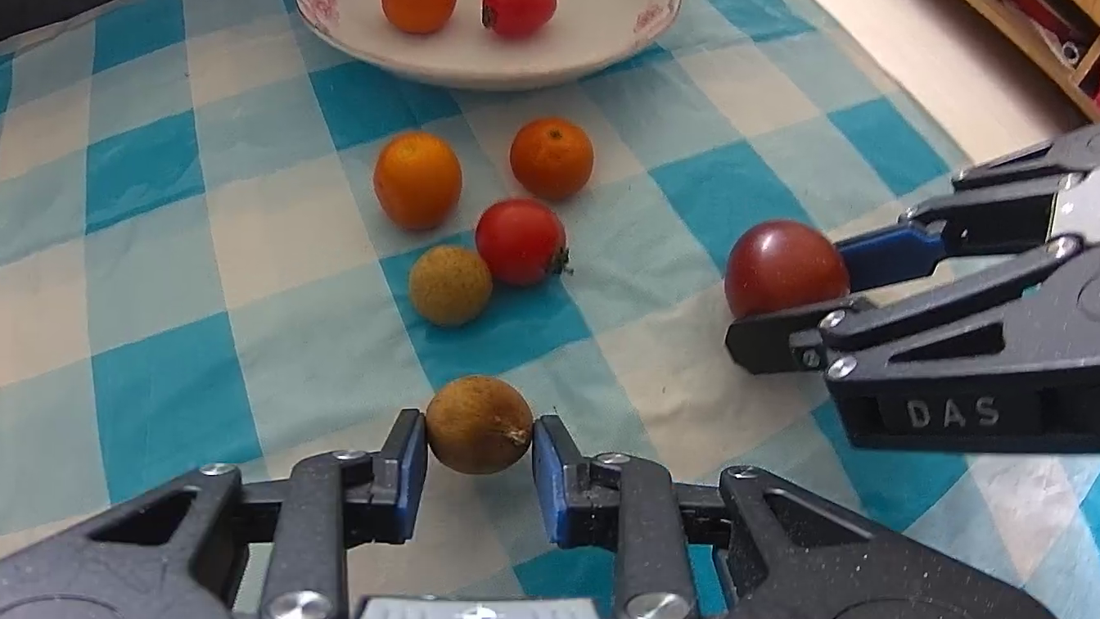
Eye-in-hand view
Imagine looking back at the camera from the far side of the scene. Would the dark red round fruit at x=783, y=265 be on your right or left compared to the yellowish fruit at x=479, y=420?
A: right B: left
B
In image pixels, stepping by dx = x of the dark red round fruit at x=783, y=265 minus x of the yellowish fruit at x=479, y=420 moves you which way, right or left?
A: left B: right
B
